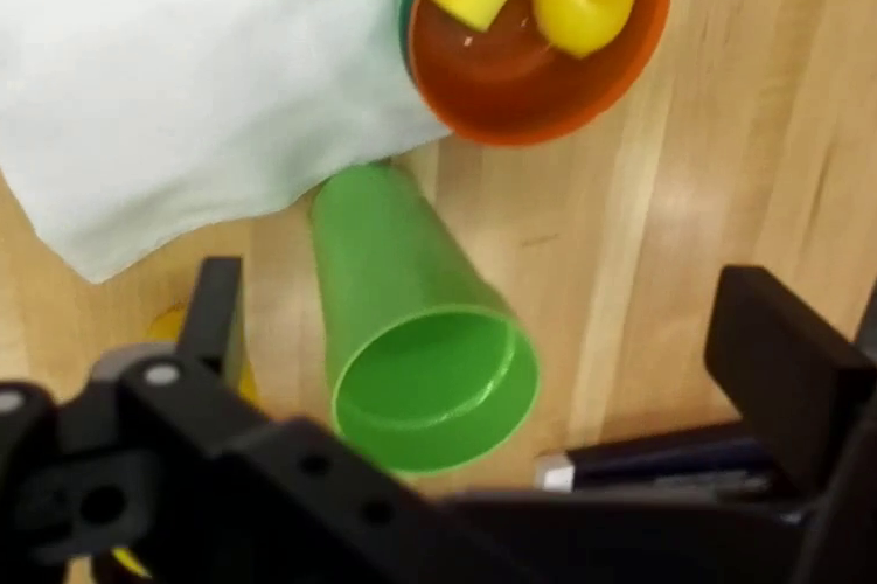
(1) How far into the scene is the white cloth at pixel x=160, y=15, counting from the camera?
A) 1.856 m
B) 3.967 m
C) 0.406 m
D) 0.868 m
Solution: C
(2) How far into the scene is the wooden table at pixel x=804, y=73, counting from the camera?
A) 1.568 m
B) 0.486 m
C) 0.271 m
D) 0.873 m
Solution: B
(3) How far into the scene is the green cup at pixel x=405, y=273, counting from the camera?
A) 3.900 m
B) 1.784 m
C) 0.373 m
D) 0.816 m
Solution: C
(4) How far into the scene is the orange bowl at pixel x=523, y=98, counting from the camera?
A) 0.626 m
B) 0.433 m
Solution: B
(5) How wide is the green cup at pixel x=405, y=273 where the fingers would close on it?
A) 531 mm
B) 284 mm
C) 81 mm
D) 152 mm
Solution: C
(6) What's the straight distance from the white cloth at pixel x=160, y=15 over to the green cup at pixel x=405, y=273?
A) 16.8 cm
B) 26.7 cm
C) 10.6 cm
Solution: A
